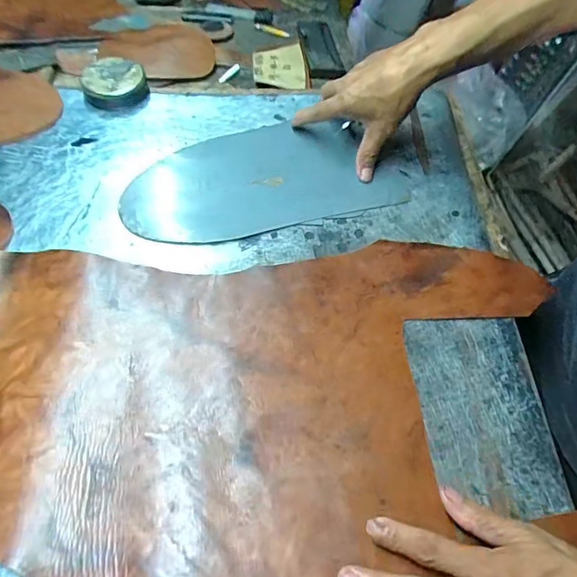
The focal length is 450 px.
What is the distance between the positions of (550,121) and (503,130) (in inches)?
7.71

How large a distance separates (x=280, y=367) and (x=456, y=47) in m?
0.32

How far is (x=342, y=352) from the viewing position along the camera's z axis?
15.45 inches

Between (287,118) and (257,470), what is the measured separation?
40.6cm

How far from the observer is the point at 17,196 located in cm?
47.4

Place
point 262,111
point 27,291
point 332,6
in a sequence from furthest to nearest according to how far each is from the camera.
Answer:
point 332,6, point 262,111, point 27,291

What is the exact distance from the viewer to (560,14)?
1.257 feet

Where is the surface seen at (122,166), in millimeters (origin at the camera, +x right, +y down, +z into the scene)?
(-185, -136, 505)

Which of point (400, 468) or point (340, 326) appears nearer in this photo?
point (400, 468)

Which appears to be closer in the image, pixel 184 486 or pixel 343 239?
pixel 184 486

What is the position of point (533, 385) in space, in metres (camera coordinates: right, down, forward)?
(0.208, 0.083, 0.385)

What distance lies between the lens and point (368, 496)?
331 mm

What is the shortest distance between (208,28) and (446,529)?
0.73m

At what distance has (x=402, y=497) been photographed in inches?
13.08

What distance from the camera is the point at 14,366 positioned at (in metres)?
0.36

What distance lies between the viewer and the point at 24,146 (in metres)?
0.51

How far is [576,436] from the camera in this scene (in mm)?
401

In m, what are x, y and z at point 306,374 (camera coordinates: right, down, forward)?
(0.015, 0.072, 0.379)

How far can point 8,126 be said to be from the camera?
20.46 inches

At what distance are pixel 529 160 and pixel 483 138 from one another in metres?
0.25

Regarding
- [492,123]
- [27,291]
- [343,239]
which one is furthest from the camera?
[492,123]

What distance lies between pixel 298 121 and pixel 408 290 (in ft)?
0.78

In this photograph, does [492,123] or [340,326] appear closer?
[340,326]
